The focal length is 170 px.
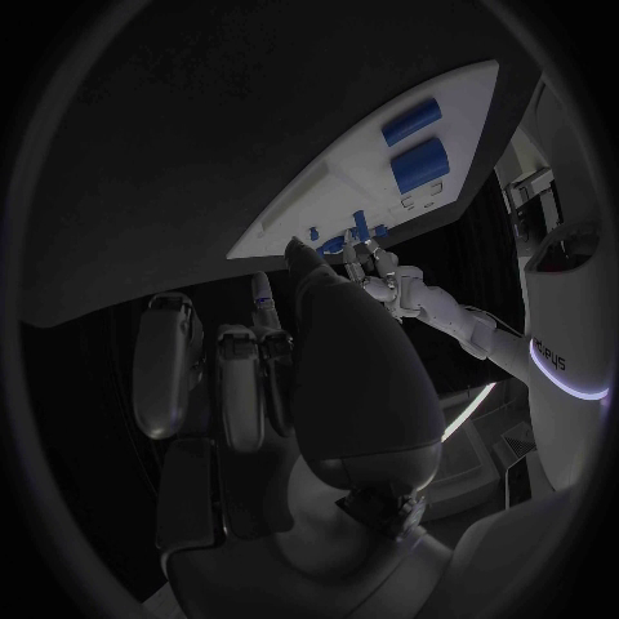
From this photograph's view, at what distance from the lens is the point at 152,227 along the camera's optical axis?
0.405 ft

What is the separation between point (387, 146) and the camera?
0.122 m

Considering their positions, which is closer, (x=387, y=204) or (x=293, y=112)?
(x=293, y=112)

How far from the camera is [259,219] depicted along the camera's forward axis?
19.2cm

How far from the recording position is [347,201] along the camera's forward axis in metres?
0.190

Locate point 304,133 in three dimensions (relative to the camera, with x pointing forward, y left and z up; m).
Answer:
(0.102, 0.000, 0.102)

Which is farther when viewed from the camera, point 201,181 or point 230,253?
point 230,253

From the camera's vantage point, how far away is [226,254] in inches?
10.41

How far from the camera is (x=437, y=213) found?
39.3 centimetres

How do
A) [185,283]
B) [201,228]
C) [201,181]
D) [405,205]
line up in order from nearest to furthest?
[201,181] → [201,228] → [405,205] → [185,283]

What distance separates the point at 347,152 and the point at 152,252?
0.744 feet

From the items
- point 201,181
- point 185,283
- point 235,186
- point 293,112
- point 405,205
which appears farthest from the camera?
point 185,283

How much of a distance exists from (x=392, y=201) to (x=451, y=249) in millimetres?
1264

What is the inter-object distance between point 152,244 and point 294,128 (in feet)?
0.573

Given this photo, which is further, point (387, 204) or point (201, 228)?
point (387, 204)

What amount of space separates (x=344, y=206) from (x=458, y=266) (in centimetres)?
140.5

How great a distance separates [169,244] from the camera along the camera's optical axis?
0.538 ft

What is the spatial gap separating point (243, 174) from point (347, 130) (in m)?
0.088

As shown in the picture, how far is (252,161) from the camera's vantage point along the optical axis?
4.46 inches

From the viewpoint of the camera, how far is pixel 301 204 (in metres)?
0.163

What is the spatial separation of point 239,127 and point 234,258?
0.232 metres

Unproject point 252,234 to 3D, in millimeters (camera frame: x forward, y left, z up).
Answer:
(218, 70, 79)

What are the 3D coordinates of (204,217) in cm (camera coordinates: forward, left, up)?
(15.3, 10.3, 7.5)
